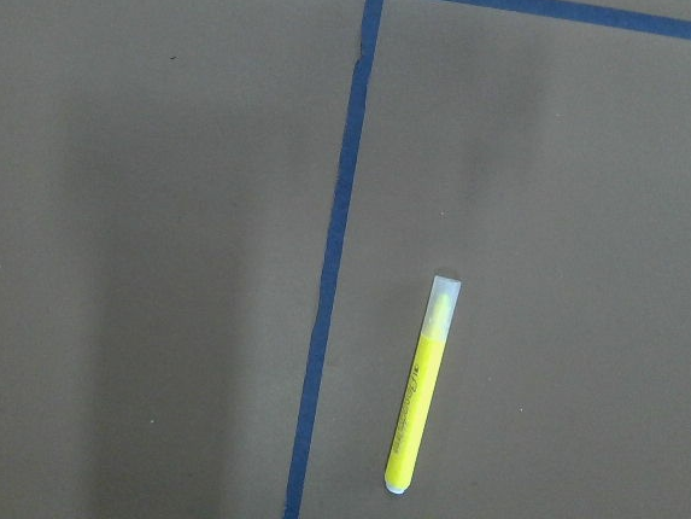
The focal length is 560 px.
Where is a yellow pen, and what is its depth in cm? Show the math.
Location: (421, 396)
Endpoints: (393, 492), (448, 278)
Apparent size = √((448 − 393)² + (492 − 278)²) = 221 px
True size ≈ 13.5 cm
Depth = focal length × true size / apparent size = 560 × 13.5 / 221 = 34.2 cm
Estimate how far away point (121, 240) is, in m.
0.331
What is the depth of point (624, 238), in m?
0.327
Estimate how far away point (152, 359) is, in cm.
33.8
